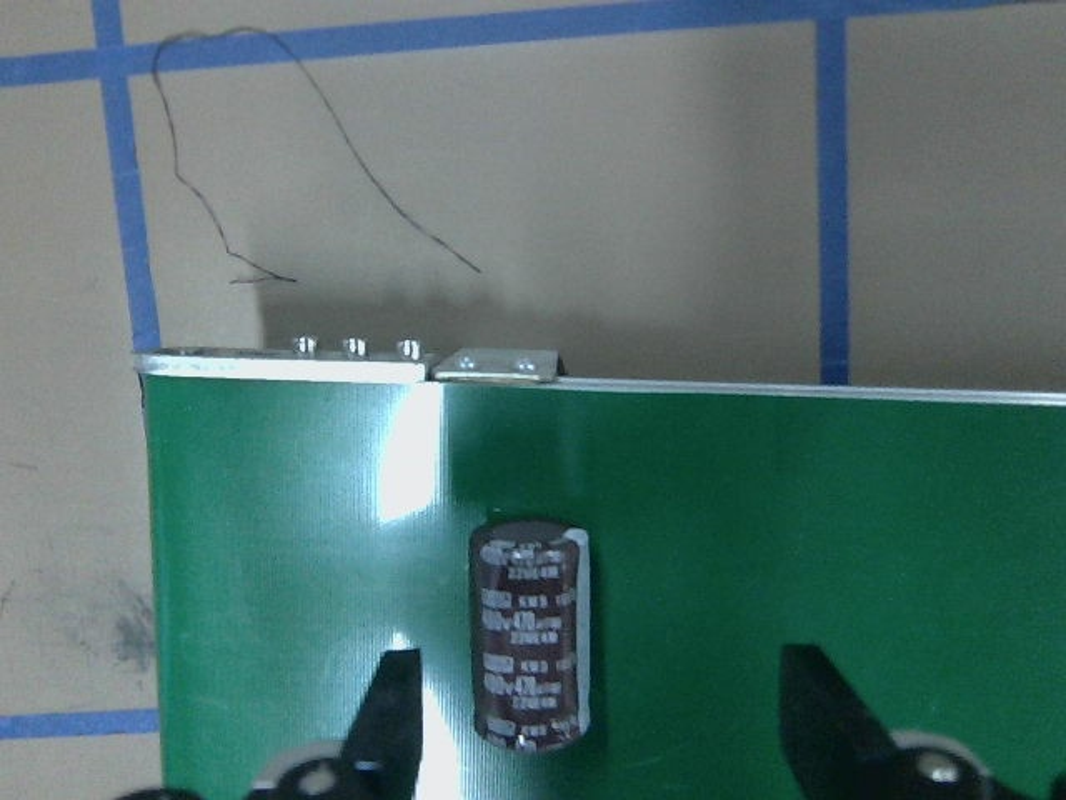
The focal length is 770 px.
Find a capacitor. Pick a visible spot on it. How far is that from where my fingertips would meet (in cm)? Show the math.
Where the fingertips would meet: at (597, 679), depth ~ 16.0 cm
Capacitor: at (530, 607), depth ~ 19.9 cm
Ahead = object depth - fingertip depth = 19.9 - 16.0 = 3.9 cm
Right of the fingertips ~ -1.4 cm
Down from the fingertips ~ -0.5 cm
Total distance = sqrt(ahead**2 + right**2 + down**2) = sqrt(3.9**2 + (-1.4)**2 + (-0.5)**2) = 4.2 cm
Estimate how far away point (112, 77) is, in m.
0.266
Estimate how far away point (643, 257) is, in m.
0.267
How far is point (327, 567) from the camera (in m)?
0.212
